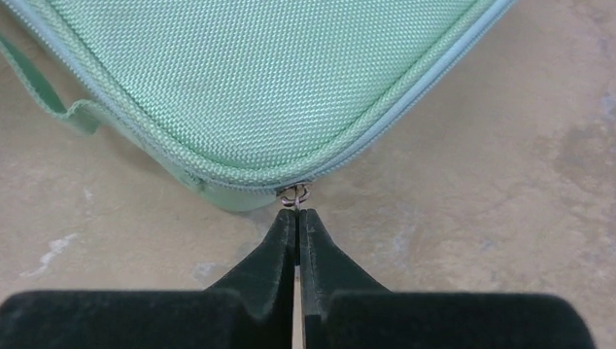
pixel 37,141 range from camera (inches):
8.1
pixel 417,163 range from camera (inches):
9.9
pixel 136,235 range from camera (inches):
8.3
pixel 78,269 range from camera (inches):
7.9
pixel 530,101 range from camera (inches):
10.9
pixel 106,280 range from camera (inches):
8.0
